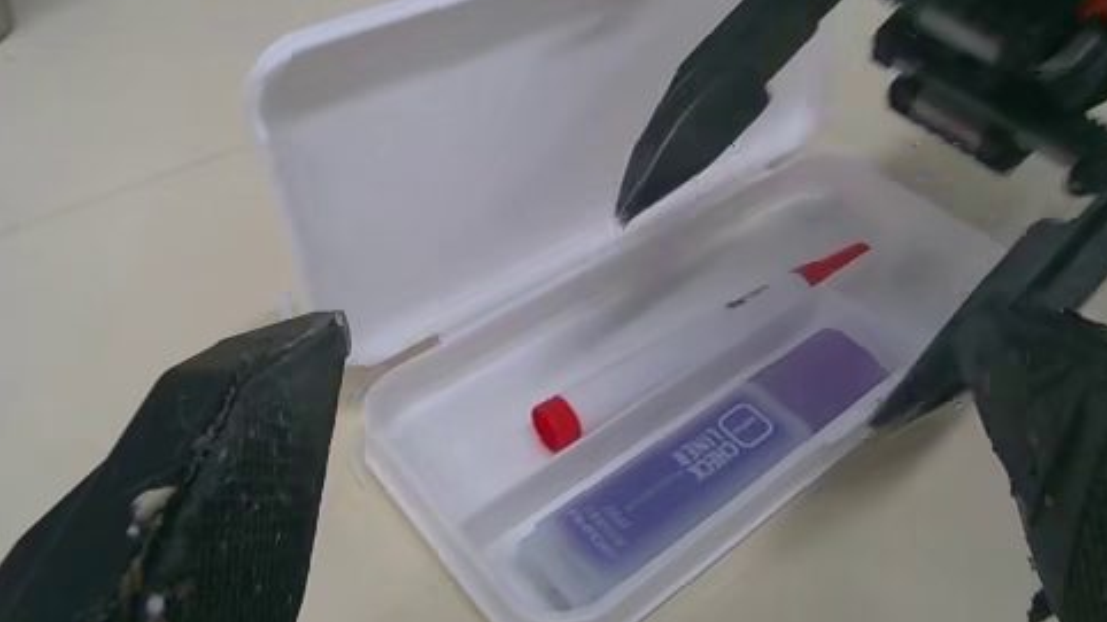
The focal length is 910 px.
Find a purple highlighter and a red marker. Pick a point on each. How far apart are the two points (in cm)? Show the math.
Purple highlighter: pixel (660, 496), depth ≈ 22.6 cm
Red marker: pixel (593, 402), depth ≈ 25.8 cm
Offset in the image plane ≈ 2.5 cm
Depth offset = 25.8 − 22.6 = 3.2 cm
Total distance = √(offset in the image plane² + depth offset²) = √(2.5² + 3.2²) = 4.1 cm
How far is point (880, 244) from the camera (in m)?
0.32
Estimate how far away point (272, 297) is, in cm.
28.3
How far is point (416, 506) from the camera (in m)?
0.23
